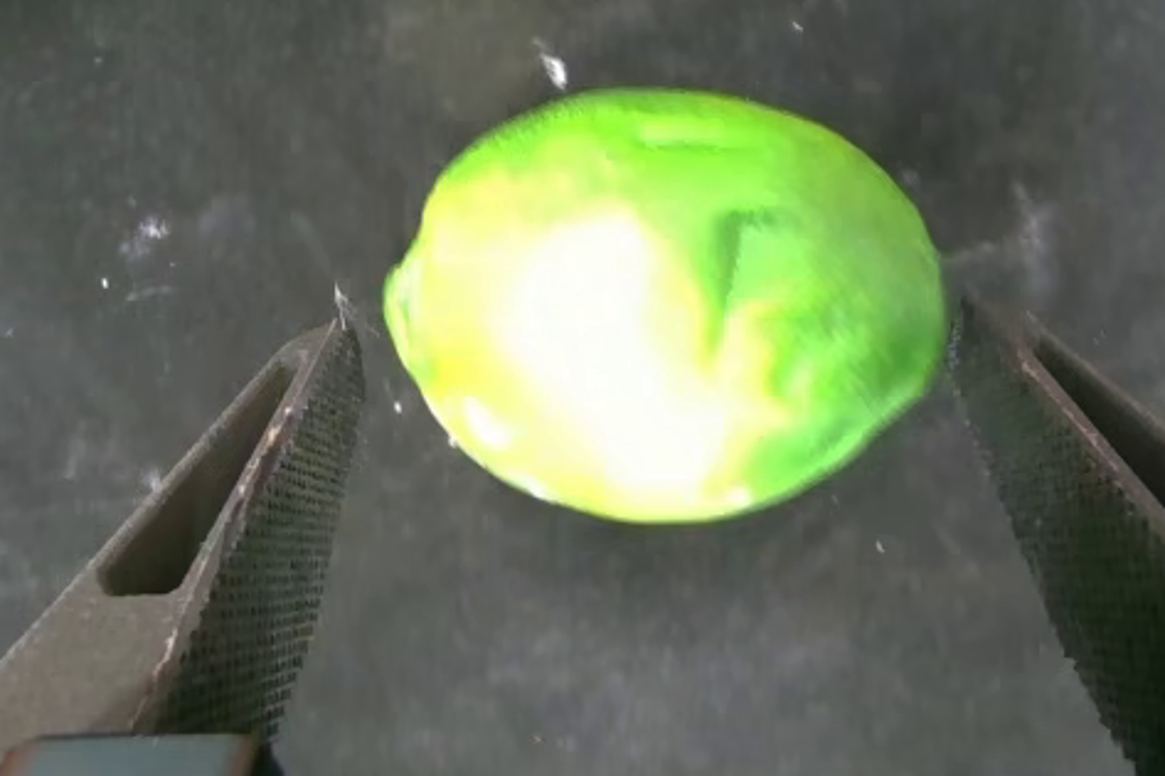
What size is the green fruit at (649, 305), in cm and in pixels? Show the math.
Actual size ≈ 7.7 cm
Edge pixels: (387, 305), (942, 305)
Apparent size = 942 - 387 = 555 px
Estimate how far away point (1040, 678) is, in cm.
19.6
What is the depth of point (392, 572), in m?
0.174
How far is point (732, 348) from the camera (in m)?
0.097
